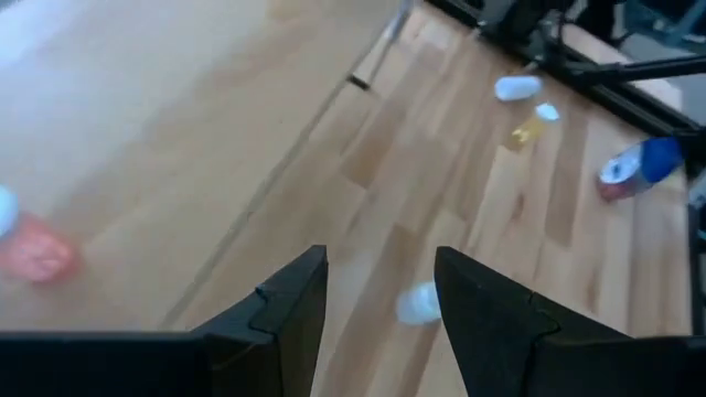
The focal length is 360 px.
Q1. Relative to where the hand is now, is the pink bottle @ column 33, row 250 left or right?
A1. Left.

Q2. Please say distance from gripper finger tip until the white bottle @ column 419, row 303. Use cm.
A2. ~23 centimetres.

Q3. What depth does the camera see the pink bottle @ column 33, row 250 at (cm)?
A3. ~16 centimetres.

